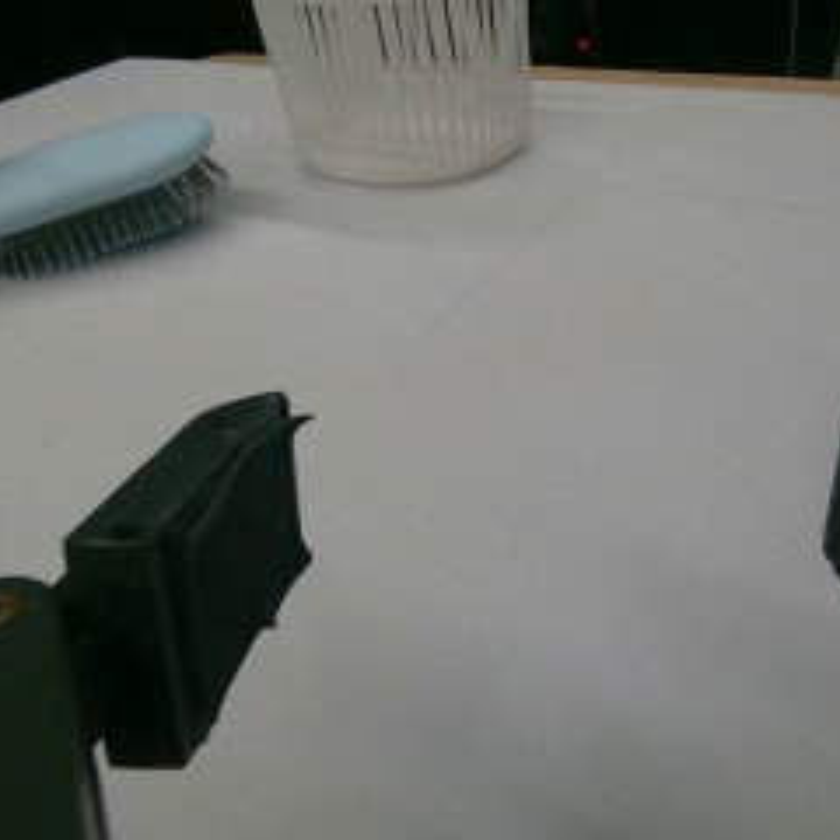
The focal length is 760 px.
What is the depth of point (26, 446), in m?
0.232
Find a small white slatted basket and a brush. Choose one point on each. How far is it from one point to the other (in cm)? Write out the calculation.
Small white slatted basket: at (404, 71), depth ≈ 32.7 cm
Brush: at (110, 183), depth ≈ 32.1 cm
Difference in the image plane ≈ 13.4 cm
Depth difference = 32.7 - 32.1 = 0.6 cm
Total distance = √(difference in the image plane² + depth difference²) = √(13.4² + 0.6²) = 13.4 cm
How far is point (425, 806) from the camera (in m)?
0.136
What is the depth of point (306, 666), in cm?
16.1
